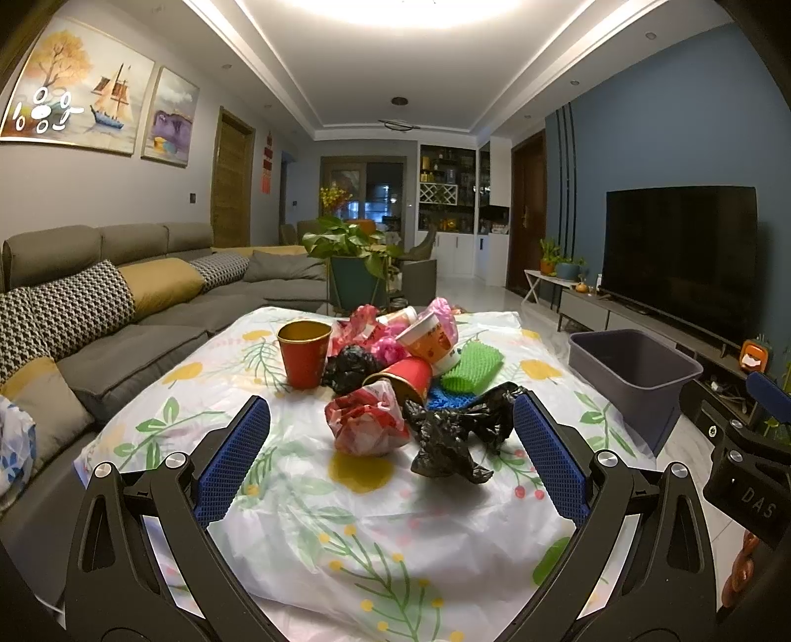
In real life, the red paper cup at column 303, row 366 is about 0.101 metres long.
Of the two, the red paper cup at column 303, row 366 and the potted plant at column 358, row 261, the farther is the potted plant.
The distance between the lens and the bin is 0.494 metres.
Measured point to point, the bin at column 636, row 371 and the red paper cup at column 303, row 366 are 0.663 metres apart.
